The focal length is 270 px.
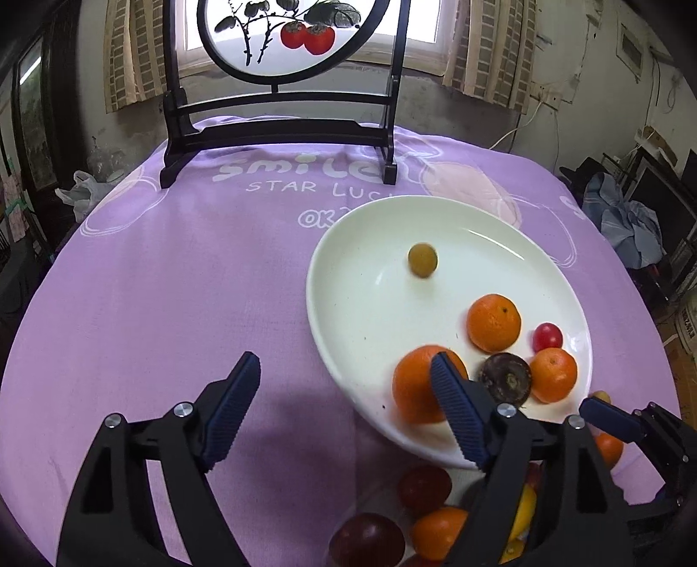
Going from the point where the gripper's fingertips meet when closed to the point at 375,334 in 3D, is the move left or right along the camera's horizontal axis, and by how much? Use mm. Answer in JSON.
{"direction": "right", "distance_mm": 22}

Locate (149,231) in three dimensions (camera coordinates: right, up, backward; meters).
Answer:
(-0.226, 0.064, -0.245)

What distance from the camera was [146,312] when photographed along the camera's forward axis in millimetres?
184

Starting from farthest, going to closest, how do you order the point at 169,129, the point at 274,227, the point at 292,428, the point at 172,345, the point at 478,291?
the point at 169,129, the point at 274,227, the point at 478,291, the point at 172,345, the point at 292,428

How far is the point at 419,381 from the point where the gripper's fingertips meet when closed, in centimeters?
4.1

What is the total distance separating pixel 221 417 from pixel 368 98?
0.397 metres

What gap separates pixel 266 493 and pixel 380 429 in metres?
0.081

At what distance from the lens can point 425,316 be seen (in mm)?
201

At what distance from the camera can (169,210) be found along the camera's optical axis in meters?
0.270

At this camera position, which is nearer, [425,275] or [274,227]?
[425,275]

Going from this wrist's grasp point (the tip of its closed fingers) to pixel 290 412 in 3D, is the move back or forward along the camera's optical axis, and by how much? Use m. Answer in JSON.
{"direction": "forward", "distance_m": 0.023}

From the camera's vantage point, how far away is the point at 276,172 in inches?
13.02

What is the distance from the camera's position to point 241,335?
0.604ft

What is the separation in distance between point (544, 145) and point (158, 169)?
4.522 ft

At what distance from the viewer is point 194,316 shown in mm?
189

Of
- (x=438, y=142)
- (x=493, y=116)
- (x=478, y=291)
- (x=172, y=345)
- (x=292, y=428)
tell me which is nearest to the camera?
(x=292, y=428)

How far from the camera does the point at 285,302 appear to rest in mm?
206

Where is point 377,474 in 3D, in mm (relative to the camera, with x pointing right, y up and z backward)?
(19, -112, -131)

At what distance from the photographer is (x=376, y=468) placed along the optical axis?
0.134m

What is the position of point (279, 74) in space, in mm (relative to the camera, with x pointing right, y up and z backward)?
(-91, 294, -278)

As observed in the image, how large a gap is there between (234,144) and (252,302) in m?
0.303

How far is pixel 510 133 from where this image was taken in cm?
75.3

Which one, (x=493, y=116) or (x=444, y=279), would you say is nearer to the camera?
(x=444, y=279)

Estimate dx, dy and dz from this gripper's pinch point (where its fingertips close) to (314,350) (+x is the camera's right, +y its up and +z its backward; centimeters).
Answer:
(-2.1, -0.9, -5.2)

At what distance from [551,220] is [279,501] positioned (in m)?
0.472

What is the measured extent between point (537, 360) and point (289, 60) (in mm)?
431
